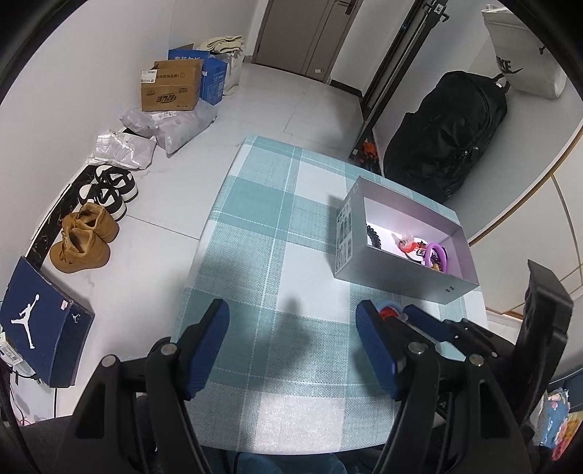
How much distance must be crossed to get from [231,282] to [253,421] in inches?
4.75

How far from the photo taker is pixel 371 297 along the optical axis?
22.5cm

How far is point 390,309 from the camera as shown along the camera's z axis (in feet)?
0.687

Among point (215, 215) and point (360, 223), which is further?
point (215, 215)

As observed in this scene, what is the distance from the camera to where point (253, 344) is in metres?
0.168

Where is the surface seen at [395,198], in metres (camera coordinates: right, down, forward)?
(0.125, -0.059, 0.243)

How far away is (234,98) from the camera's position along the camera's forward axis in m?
1.194

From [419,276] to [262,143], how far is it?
275 millimetres

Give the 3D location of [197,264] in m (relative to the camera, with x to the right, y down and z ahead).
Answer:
(-0.084, 0.014, 0.188)

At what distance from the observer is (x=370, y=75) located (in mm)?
1695

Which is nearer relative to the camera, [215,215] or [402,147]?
[215,215]

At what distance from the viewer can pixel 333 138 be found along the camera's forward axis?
1.225 meters

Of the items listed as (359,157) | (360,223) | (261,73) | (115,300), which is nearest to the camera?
(360,223)

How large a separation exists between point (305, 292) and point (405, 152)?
54.0 cm

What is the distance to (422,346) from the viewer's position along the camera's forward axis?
0.070m

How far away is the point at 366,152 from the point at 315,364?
1.149 metres

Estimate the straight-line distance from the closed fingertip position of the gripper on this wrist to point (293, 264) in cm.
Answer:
9.0

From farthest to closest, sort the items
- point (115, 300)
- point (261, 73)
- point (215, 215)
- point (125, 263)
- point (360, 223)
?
point (261, 73) → point (125, 263) → point (115, 300) → point (215, 215) → point (360, 223)

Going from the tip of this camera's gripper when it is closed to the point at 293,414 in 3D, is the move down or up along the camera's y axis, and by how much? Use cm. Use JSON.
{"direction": "down", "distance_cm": 9.9}

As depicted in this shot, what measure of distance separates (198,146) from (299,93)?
114.0 cm

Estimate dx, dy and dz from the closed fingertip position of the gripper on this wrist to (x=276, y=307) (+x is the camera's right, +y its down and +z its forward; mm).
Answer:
(-13, 17, 61)

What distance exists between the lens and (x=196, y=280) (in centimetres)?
18.1

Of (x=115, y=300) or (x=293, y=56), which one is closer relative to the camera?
(x=115, y=300)

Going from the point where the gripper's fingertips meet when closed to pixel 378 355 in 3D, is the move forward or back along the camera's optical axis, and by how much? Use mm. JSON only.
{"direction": "back", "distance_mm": 50}

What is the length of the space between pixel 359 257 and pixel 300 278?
0.059 metres

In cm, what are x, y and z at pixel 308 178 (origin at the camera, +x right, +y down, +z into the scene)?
(2.4, -9.6, 29.6)

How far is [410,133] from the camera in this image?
1.685 ft
